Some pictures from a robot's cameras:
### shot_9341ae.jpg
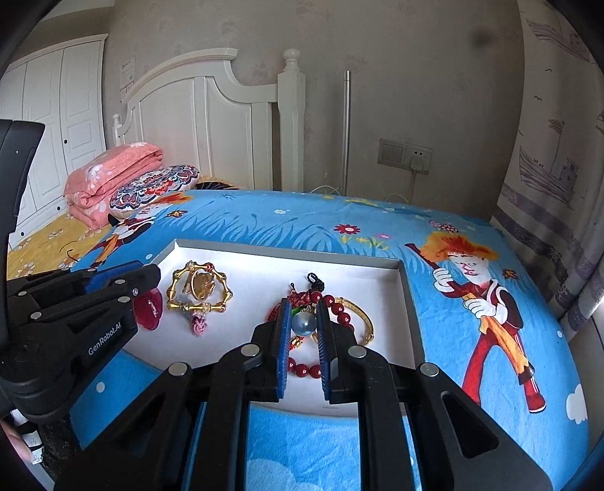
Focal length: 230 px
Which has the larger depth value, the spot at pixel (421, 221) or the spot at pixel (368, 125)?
The spot at pixel (368, 125).
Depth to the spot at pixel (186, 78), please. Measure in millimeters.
751 millimetres.
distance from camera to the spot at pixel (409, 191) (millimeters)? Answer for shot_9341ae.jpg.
718 millimetres.
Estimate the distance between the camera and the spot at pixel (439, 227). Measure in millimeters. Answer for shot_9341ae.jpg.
387 millimetres.
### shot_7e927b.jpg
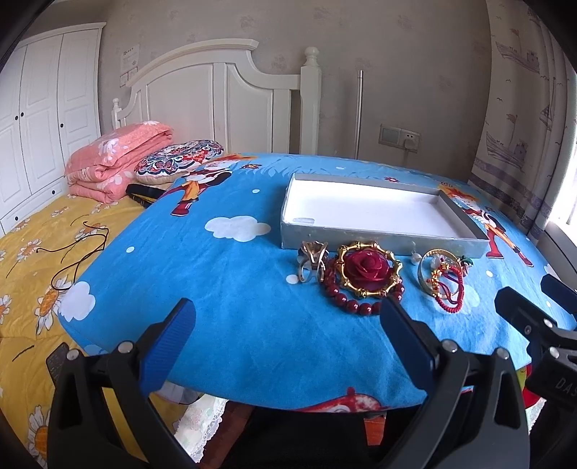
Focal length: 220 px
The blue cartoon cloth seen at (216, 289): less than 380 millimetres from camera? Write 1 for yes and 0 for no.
1
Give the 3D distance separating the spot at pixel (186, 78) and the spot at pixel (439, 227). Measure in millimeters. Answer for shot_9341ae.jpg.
1151 millimetres.
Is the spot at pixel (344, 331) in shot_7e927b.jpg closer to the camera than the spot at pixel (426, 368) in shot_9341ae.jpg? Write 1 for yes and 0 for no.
0
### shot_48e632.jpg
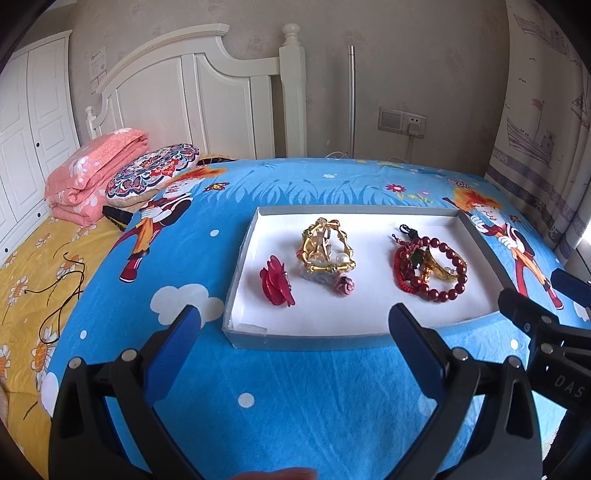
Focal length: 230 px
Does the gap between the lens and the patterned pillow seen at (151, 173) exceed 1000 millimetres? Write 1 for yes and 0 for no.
0
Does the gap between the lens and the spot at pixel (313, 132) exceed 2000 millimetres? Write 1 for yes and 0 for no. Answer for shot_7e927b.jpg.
0
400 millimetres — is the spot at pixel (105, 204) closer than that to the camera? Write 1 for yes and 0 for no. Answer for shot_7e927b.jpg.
0
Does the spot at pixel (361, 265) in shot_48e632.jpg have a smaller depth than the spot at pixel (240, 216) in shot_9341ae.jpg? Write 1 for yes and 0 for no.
1
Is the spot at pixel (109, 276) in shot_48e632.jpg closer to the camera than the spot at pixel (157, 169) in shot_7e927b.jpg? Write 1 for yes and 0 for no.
1
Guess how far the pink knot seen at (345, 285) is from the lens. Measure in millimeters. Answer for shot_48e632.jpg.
203 millimetres.
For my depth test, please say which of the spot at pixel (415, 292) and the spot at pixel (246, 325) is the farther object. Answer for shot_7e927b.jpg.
The spot at pixel (415, 292).
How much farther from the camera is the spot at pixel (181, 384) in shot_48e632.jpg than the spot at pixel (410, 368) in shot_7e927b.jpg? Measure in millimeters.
77 millimetres.
